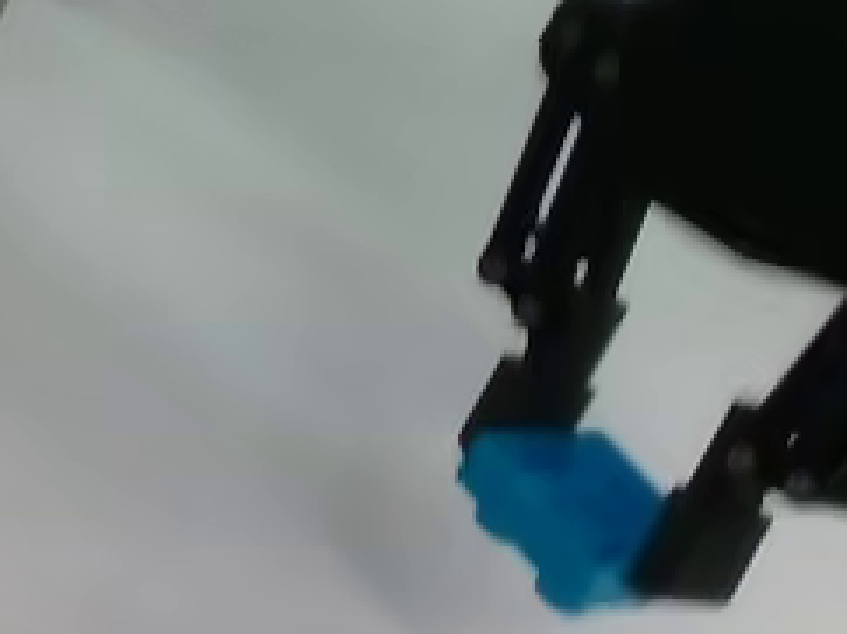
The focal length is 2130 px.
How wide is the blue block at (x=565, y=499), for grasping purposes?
Approximately 3 centimetres
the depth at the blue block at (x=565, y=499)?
Approximately 35 centimetres
